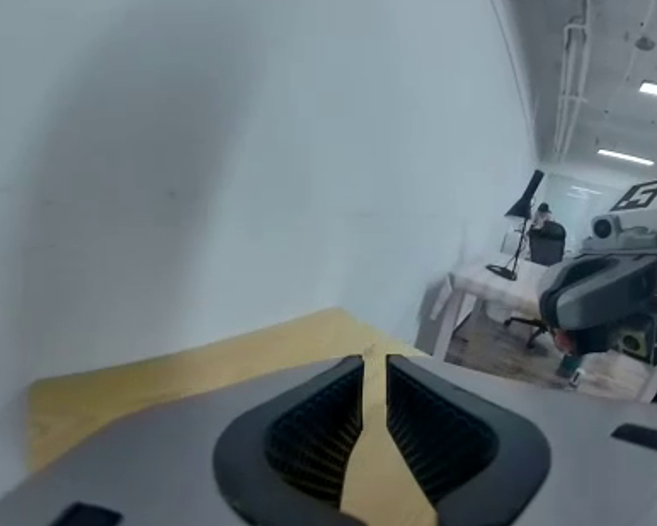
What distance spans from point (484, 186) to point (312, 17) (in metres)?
1.344

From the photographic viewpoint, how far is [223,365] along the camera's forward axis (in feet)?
1.304

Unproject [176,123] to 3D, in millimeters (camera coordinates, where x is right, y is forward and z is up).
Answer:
(-201, 283, 170)

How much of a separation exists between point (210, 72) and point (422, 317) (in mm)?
1175

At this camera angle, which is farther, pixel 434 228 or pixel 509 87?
pixel 509 87

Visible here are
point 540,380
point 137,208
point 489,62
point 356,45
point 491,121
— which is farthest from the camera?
point 540,380

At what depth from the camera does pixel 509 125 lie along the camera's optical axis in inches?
55.57

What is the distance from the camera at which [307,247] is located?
1.703 feet

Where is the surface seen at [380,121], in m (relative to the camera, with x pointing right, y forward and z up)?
(0.114, 0.530, 0.327)

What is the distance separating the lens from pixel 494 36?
32.34 inches

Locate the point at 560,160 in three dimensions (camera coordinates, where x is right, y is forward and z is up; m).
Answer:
(4.616, 3.615, 1.955)

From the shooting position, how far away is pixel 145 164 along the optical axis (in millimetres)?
278

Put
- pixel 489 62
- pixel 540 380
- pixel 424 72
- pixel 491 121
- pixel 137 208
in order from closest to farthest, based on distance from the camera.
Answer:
pixel 137 208 < pixel 424 72 < pixel 489 62 < pixel 491 121 < pixel 540 380

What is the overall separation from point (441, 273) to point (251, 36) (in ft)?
3.774

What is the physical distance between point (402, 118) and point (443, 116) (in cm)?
26.1

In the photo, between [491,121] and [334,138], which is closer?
[334,138]

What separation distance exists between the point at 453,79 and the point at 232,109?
79.2 centimetres

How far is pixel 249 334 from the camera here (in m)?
0.483

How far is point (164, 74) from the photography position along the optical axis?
9.64 inches

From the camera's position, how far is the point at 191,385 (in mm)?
343

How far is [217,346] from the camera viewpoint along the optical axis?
43.3 cm

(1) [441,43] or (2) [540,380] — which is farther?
(2) [540,380]

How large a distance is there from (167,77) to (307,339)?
473 millimetres
